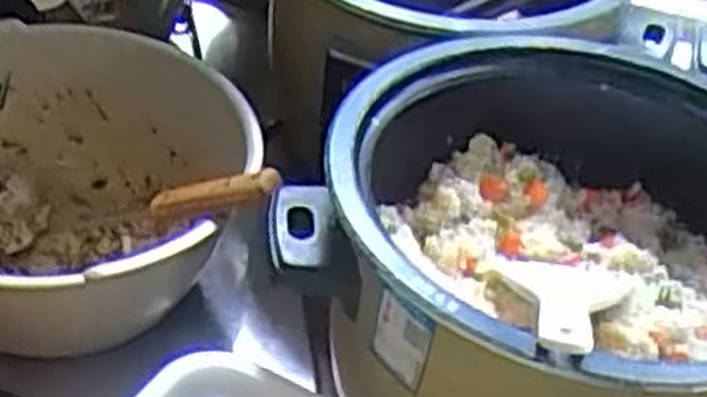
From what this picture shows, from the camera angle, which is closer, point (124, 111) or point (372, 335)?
point (372, 335)

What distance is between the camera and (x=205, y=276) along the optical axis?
929 mm

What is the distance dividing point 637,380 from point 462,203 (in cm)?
25.3

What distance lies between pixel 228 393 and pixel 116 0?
0.470 meters

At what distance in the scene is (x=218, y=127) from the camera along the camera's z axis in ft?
2.935

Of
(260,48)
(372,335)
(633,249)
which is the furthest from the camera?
(260,48)

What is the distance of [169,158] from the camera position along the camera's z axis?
942 millimetres

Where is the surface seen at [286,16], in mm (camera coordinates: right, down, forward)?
(-59, -160, 911)

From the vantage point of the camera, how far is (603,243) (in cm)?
77.2

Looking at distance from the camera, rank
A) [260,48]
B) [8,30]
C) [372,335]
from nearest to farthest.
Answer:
[372,335], [8,30], [260,48]

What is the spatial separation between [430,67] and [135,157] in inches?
13.05

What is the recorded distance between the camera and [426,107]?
2.465ft

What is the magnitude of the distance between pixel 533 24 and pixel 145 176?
381 millimetres

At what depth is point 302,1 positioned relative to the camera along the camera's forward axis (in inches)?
33.64

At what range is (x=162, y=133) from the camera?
0.931 meters

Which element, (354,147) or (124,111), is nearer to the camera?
(354,147)

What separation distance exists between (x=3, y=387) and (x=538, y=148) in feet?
1.497

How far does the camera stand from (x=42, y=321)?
0.773 metres

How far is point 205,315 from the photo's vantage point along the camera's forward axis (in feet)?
3.040

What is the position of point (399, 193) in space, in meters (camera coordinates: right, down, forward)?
(0.034, -0.004, 0.787)

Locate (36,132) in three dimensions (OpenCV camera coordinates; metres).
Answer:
(-0.291, -0.061, 0.933)

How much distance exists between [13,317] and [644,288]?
0.463 m

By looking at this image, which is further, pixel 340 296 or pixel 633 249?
pixel 633 249
